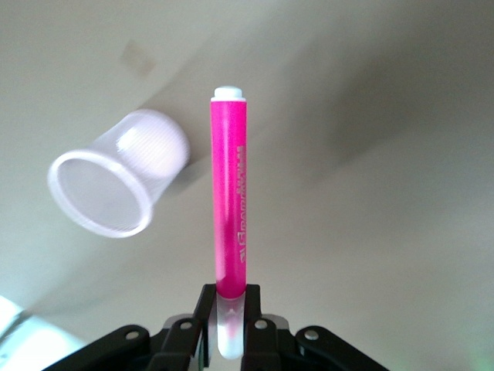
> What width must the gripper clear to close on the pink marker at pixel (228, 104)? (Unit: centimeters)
1.4 centimeters
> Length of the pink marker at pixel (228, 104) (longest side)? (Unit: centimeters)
9.7 centimeters
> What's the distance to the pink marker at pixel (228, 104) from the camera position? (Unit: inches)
4.6 inches
